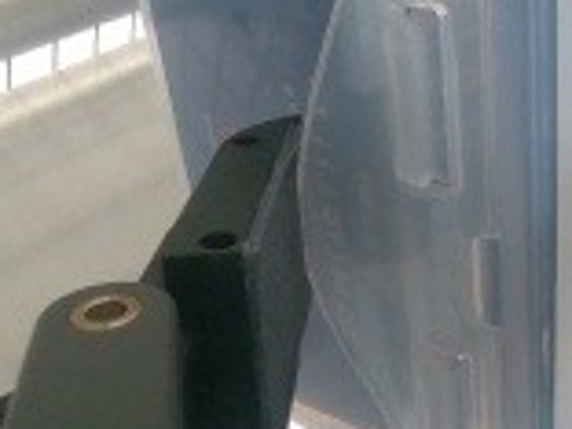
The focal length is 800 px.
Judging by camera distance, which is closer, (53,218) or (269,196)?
(269,196)

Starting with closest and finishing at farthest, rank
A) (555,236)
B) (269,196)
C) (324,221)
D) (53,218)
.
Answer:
(269,196)
(555,236)
(324,221)
(53,218)

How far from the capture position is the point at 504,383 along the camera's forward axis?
13.5 centimetres

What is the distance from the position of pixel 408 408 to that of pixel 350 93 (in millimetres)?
64

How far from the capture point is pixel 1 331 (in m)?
0.324

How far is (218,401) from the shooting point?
88mm

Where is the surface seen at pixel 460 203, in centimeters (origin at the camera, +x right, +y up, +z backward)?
(2.7, 0.2, -12.0)

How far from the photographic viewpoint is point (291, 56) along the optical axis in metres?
0.140

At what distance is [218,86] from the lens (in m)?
0.161

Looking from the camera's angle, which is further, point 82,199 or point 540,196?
point 82,199

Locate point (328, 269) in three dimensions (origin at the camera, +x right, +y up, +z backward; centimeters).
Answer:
(0.8, -1.0, -14.8)

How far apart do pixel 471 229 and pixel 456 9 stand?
3.5cm

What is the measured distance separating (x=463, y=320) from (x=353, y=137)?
0.036 meters

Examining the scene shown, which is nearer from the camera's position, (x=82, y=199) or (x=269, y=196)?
(x=269, y=196)

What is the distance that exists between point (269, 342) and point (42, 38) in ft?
1.252

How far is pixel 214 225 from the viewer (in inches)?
3.60

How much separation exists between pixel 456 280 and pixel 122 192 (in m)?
0.276

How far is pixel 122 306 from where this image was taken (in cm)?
8.2

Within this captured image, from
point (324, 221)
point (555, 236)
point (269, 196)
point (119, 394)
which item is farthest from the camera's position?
point (324, 221)

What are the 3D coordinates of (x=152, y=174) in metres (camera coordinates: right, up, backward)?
(-0.062, 0.019, -0.397)

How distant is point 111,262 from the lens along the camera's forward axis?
0.357 m

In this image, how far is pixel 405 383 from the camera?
0.149 meters

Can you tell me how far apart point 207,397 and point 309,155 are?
0.187ft
